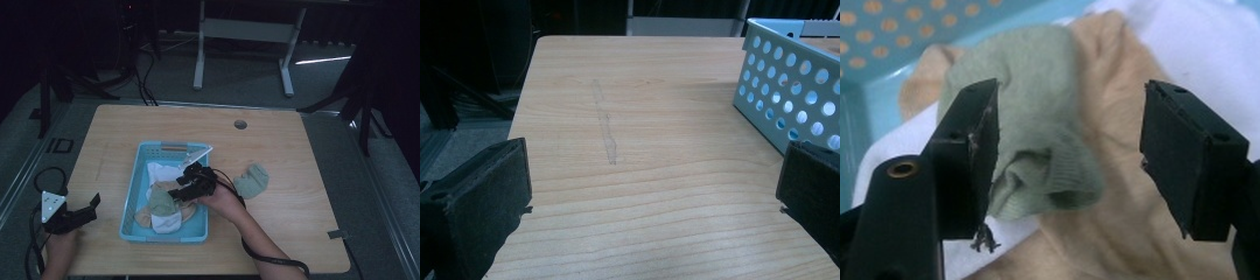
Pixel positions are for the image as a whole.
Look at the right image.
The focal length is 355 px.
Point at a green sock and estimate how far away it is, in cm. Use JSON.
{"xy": [1034, 118], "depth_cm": 13.8}
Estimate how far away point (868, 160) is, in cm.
16.8
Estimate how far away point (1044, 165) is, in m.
0.122
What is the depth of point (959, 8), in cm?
20.6
